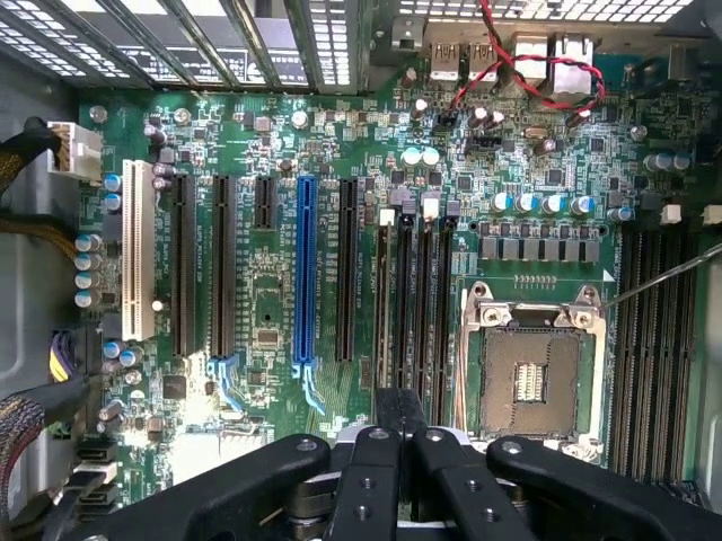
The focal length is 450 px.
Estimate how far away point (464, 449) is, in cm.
10.6
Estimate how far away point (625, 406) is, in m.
0.228
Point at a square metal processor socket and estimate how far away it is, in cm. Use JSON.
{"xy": [530, 378], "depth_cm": 22.7}
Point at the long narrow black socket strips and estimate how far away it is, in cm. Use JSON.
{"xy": [404, 298], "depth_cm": 22.2}
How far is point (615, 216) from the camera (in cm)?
21.9
